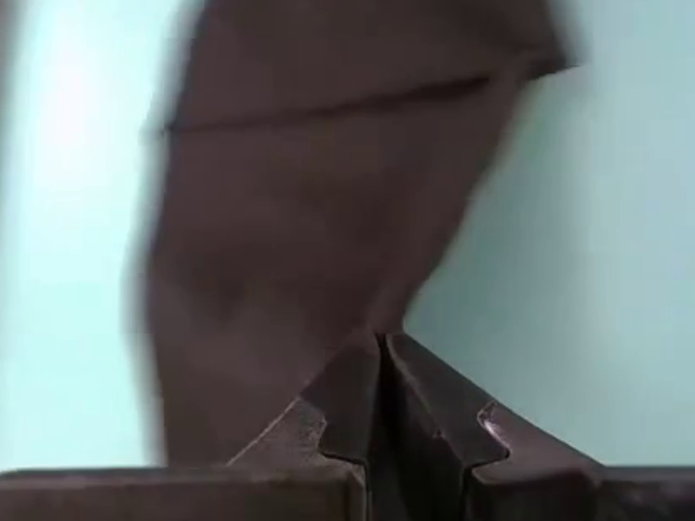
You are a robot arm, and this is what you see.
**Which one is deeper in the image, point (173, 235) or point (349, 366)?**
point (173, 235)

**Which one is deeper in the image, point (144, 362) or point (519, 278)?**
point (144, 362)

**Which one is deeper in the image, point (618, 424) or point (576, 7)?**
point (576, 7)

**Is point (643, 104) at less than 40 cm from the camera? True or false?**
true

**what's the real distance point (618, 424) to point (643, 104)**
13.0 cm

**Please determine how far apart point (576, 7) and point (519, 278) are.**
13.0 cm

